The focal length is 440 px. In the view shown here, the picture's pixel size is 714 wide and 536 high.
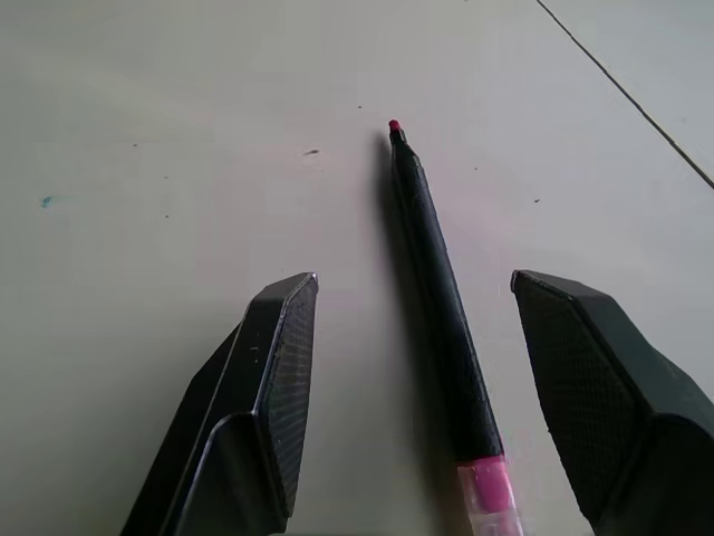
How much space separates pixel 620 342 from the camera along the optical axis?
0.214 feet

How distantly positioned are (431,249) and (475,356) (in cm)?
3.3

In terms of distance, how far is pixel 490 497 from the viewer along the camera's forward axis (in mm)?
95

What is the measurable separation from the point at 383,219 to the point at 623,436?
0.094 metres

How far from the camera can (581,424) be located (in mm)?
71

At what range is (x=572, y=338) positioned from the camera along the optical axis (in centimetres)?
7.2

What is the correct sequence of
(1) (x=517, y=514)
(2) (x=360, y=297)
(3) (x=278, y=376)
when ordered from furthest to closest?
(2) (x=360, y=297) → (1) (x=517, y=514) → (3) (x=278, y=376)

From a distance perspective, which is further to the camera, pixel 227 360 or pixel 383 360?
pixel 383 360

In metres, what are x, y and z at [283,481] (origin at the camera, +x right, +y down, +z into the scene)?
(-0.010, 0.033, 0.068)

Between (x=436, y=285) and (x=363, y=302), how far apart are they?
0.021 meters

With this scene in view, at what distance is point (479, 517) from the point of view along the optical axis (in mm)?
94

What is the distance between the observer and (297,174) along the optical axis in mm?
146

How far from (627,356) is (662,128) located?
183 millimetres

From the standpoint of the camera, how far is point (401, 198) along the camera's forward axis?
0.142 m

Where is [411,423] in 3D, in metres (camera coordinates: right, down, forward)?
(0.015, 0.039, 0.109)

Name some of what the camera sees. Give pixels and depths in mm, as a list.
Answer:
- thin black marker pen (441, 303): 119 mm

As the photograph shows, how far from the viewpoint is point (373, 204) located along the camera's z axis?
14.4 centimetres

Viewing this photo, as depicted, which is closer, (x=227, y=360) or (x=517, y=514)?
(x=227, y=360)
